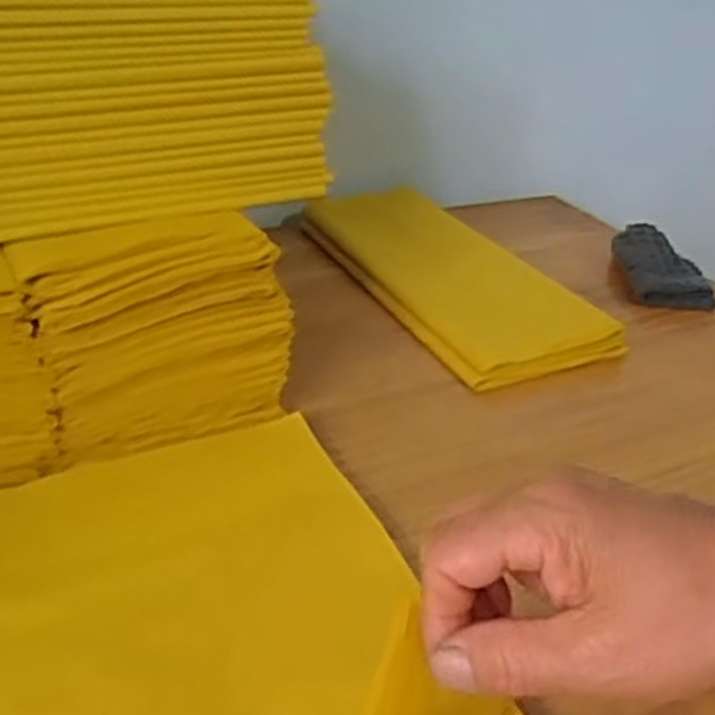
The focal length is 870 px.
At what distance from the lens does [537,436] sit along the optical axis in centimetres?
51.3

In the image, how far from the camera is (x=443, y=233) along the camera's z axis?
707 mm

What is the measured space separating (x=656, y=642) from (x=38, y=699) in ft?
0.736

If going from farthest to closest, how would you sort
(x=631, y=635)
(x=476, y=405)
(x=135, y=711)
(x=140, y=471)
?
(x=476, y=405), (x=140, y=471), (x=135, y=711), (x=631, y=635)

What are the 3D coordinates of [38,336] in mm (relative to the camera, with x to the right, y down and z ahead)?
(-152, -11, 440)

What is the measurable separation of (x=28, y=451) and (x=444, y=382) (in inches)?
9.56

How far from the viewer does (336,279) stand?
701mm

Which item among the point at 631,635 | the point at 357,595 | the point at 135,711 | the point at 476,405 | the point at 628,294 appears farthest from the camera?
the point at 628,294

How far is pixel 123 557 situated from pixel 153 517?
0.027 metres

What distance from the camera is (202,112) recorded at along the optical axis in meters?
0.474

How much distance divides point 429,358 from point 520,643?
0.332 metres

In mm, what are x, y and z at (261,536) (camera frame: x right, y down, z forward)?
(-43, 82, 421)

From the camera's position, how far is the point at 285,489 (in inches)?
17.70

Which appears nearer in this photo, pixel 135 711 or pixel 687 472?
pixel 135 711

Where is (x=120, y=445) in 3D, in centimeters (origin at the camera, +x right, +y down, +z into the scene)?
(-12.4, 4.6, 48.6)

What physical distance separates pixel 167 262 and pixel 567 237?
1.485 feet

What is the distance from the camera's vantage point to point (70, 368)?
1.487 feet

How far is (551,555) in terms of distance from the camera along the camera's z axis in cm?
26.0

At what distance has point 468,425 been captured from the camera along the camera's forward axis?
0.523 meters

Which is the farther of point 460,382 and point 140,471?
point 460,382

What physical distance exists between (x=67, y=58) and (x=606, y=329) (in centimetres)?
37.2

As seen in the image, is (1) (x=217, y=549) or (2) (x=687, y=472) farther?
(2) (x=687, y=472)

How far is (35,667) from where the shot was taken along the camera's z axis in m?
0.354
